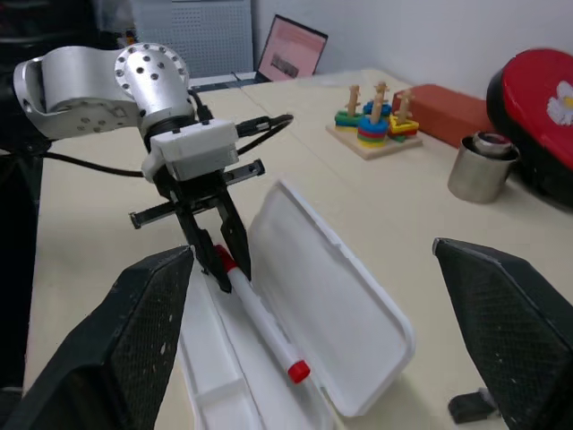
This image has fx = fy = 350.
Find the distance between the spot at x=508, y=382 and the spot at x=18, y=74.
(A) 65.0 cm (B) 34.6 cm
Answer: (B) 34.6 cm
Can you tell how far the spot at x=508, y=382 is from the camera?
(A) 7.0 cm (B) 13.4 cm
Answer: (A) 7.0 cm
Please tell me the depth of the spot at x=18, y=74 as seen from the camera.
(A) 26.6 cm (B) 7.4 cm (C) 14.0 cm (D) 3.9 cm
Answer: (A) 26.6 cm
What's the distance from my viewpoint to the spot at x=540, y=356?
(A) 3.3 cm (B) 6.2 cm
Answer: (B) 6.2 cm
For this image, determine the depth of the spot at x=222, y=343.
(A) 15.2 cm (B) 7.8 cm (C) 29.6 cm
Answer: (C) 29.6 cm
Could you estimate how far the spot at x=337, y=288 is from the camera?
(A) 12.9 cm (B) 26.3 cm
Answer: (B) 26.3 cm
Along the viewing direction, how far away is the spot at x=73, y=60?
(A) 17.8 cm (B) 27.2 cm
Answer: (B) 27.2 cm
